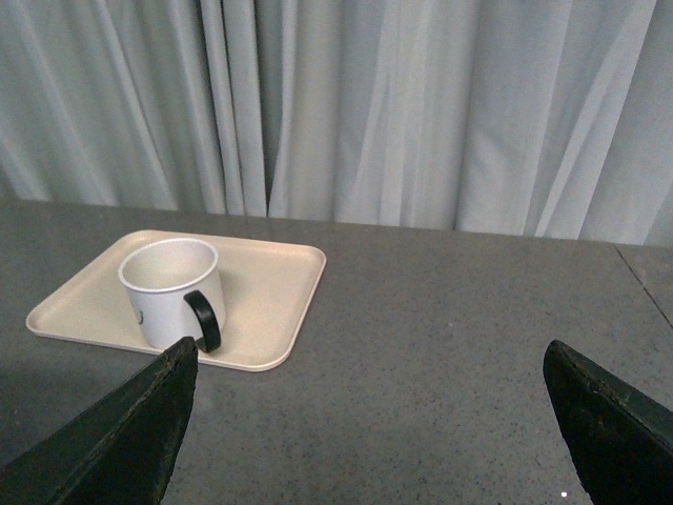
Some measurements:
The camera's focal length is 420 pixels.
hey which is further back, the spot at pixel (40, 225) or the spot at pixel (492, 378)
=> the spot at pixel (40, 225)
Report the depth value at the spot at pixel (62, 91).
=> approx. 63.2 cm
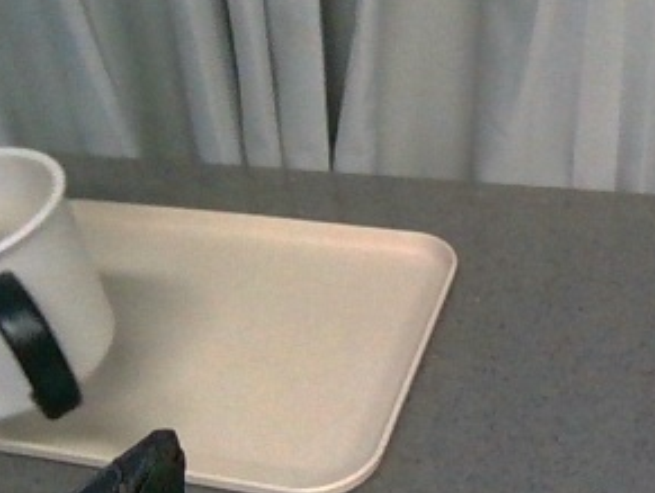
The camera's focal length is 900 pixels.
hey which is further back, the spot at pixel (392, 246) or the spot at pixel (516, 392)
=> the spot at pixel (392, 246)
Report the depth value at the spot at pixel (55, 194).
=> approx. 41.1 cm
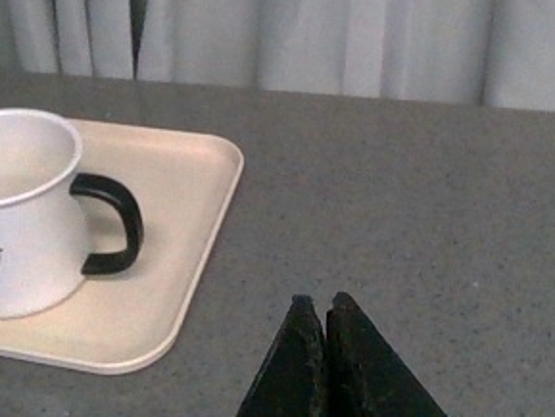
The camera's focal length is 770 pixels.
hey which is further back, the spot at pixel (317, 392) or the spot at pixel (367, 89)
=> the spot at pixel (367, 89)
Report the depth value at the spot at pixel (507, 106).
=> approx. 63.9 cm
